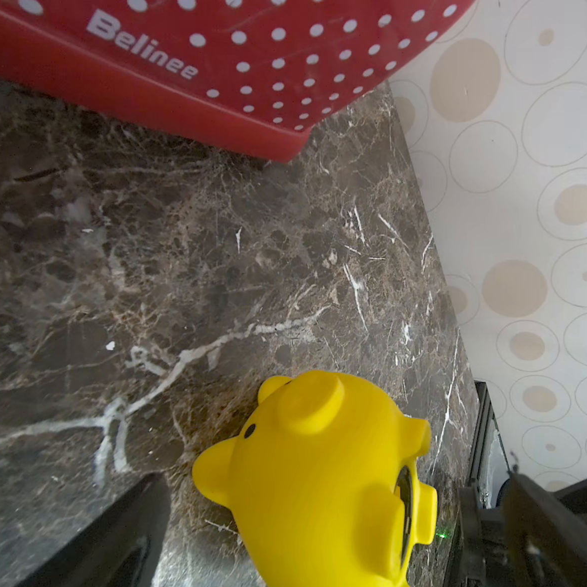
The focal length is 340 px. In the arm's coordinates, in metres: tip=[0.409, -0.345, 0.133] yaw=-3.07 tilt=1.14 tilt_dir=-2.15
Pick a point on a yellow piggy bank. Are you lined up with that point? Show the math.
Yellow piggy bank: at (325, 494)
Where the gripper would land if lowered vertically: (141, 466)
Error right in the image ≈ 0.035 m
Error up in the image ≈ -0.007 m
Image right, in the arm's axes = (cos(yaw), sin(yaw)) = (cos(-3.07), sin(-3.07)) = (-0.997, -0.072)
Image up, in the arm's axes = (-sin(yaw), cos(yaw)) = (0.072, -0.997)
Move = error right * image right + error up * image up = 0.035 * (-0.997, -0.072) + (-0.007) * (0.072, -0.997) = (-0.035, 0.004) m
New position = tip + move = (0.409, -0.345) + (-0.035, 0.004) = (0.374, -0.341) m
Distance to move = sqrt((-0.035)^2 + 0.004^2) = 0.035 m
Lined up (within 0.02 m)? 0.035 >= 0.02, so no
